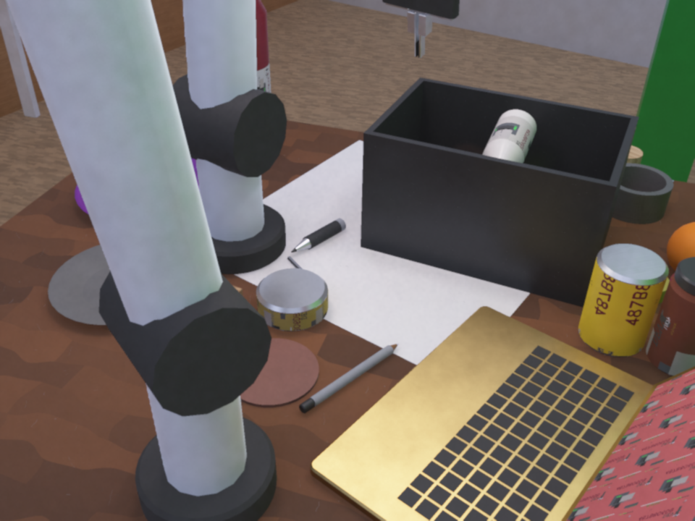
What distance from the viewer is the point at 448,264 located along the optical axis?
0.934 m

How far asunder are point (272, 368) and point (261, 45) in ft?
1.722

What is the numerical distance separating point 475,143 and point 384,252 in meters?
0.219

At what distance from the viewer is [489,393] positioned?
0.748 metres

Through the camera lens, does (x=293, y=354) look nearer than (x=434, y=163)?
Yes

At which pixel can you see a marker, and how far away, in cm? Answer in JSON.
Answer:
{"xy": [321, 235], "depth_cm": 97.6}

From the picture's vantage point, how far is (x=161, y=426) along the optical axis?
0.578m

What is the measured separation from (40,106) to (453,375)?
3114 millimetres

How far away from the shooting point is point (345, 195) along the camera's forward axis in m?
1.092

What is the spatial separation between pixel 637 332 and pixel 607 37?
3502mm

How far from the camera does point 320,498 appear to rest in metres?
0.657

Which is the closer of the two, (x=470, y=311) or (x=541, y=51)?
(x=470, y=311)

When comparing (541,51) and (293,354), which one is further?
(541,51)

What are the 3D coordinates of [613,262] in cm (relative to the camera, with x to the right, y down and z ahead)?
(28.5, 0.2, 77.2)

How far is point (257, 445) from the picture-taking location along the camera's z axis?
661 millimetres

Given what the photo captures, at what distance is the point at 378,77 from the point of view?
366.7 centimetres

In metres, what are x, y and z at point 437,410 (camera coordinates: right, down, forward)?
(0.091, 0.152, 0.728)

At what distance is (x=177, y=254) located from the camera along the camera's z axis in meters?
0.471
